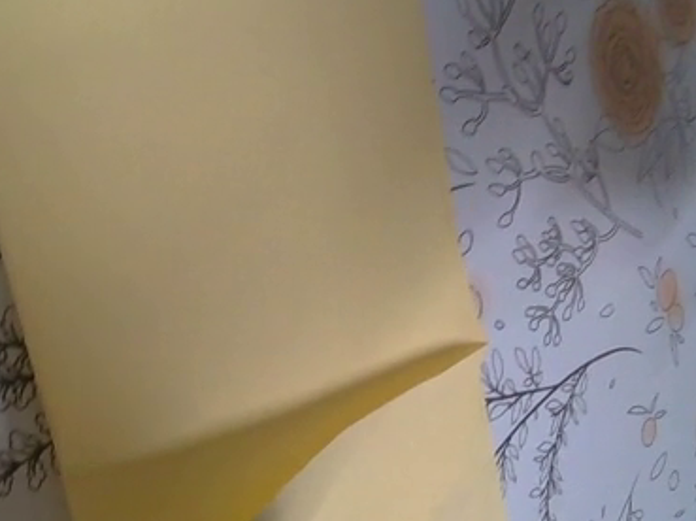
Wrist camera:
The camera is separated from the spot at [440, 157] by 6.3 inches.
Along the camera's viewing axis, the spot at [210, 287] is 4.6 inches out.
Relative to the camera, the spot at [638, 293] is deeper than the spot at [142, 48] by 4.1 inches.
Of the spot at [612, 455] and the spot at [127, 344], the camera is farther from the spot at [612, 455].
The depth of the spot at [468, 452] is 6.4 inches.
